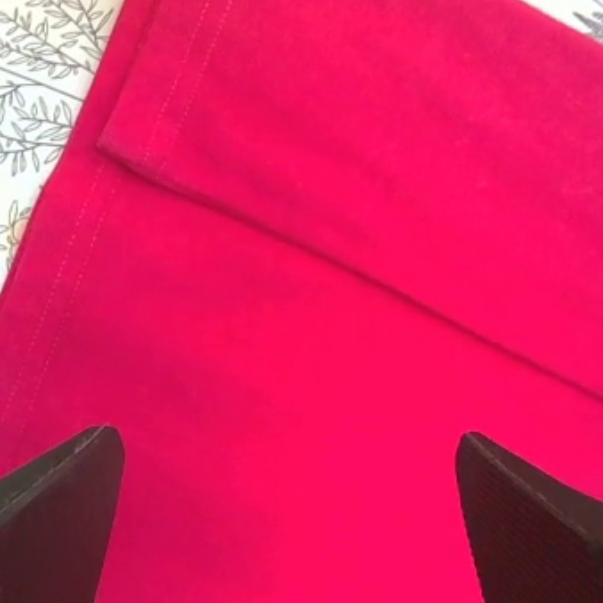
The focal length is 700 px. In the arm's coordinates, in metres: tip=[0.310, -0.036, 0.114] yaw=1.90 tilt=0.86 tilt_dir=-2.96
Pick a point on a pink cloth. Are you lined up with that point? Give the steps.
Pink cloth: pixel (364, 214)
Where the gripper would land if it went straight down: (238, 407)
Error right in the picture ~ 0.043 m
Error up in the picture ~ 0.067 m
Picture right, in the arm's axes = (cos(yaw), sin(yaw)) = (cos(1.90), sin(1.90)) = (-0.323, 0.946)
Picture up, in the arm's axes = (-sin(yaw), cos(yaw)) = (-0.946, -0.323)
Move = error right * picture right + error up * picture up = 0.043 * (-0.323, 0.946) + 0.067 * (-0.946, -0.323) = (-0.077, 0.019) m
Target = tip + move = (0.310, -0.036) + (-0.077, 0.019) = (0.233, -0.017) m
Length of the move = sqrt((-0.077)**2 + 0.019**2) = 0.079 m
Lined up (within 0.02 m)? 0.079 >= 0.02, so no
